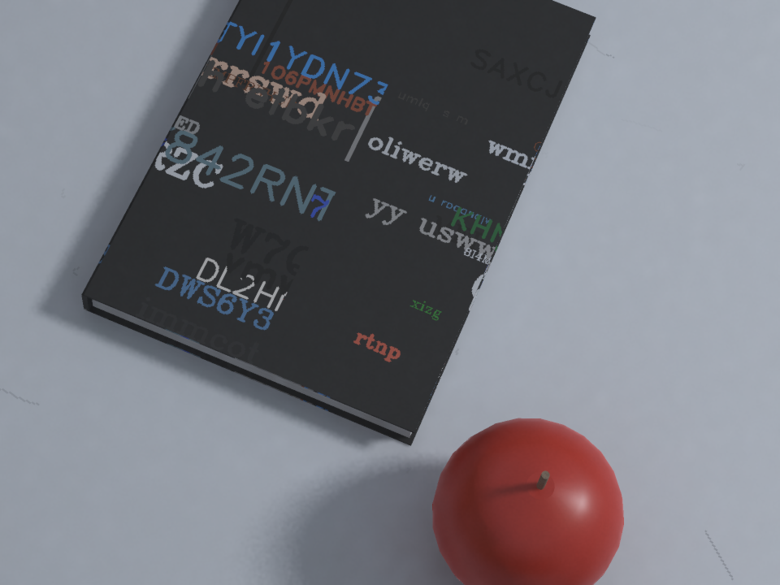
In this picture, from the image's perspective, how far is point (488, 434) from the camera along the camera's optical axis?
0.605 m

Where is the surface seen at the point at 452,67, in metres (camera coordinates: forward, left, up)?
(0.695, -0.022, 0.080)

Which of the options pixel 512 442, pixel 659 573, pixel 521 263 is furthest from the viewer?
pixel 521 263

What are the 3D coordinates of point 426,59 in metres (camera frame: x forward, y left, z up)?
(0.695, -0.013, 0.083)

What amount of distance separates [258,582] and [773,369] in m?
0.191

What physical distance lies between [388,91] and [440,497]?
6.28 inches

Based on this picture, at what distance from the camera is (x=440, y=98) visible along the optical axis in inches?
27.13

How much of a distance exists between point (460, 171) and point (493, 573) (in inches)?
6.05

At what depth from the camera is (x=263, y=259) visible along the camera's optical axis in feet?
2.160

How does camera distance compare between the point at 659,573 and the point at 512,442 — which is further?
the point at 659,573

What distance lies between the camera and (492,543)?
587 mm

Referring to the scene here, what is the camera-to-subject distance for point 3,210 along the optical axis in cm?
67.3

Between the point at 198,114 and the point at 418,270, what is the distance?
3.75 inches

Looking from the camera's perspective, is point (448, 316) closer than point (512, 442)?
No

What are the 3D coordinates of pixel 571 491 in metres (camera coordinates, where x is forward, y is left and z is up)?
(0.590, -0.055, -0.060)

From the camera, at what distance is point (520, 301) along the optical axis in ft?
2.210

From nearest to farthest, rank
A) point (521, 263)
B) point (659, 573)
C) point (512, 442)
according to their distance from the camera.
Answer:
point (512, 442) → point (659, 573) → point (521, 263)

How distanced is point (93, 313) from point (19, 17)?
120 mm

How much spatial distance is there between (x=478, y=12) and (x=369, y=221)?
94 millimetres

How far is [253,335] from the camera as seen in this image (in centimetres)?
64.7

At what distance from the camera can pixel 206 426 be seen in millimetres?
646

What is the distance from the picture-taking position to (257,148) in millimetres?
676
